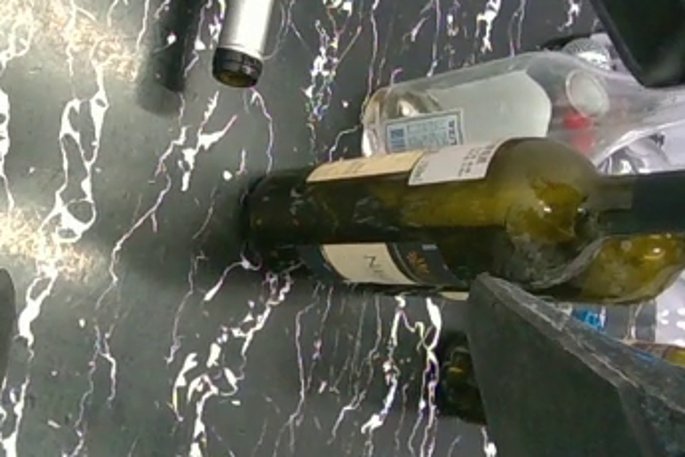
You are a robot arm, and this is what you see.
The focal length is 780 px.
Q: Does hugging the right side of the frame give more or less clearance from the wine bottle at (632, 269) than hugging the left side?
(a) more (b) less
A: b
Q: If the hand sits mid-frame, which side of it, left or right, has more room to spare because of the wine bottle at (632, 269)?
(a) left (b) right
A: a
